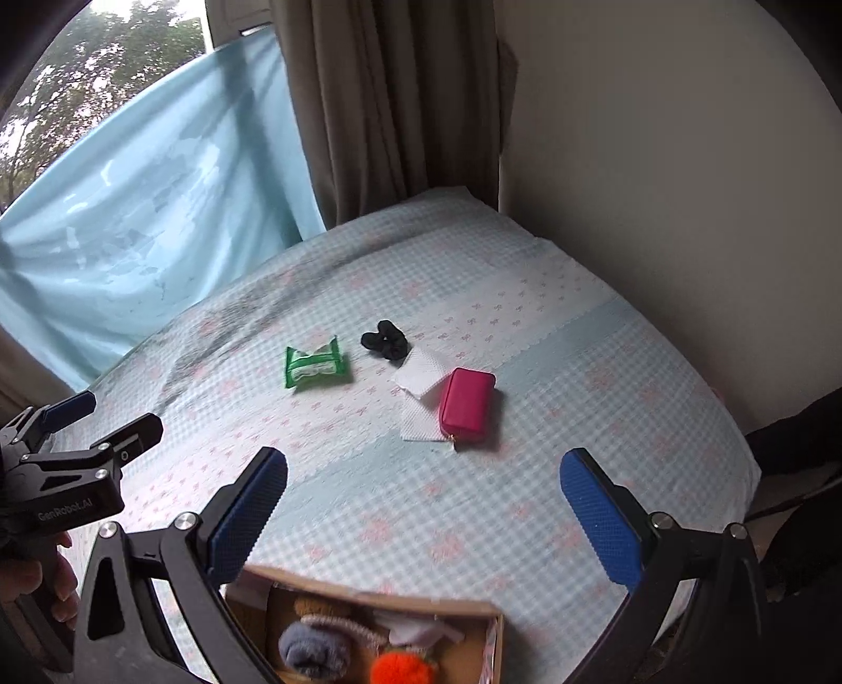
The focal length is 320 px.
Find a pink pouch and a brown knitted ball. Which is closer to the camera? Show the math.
Pink pouch: at (466, 395), depth: about 44.2 cm
Brown knitted ball: at (305, 604), depth: about 27.5 cm
Comparison: 27.5 < 44.2
Answer: brown knitted ball
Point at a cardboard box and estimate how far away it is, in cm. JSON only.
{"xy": [261, 597], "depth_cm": 29.8}
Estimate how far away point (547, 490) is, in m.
0.390
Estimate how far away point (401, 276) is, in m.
0.642
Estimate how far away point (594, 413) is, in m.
0.442
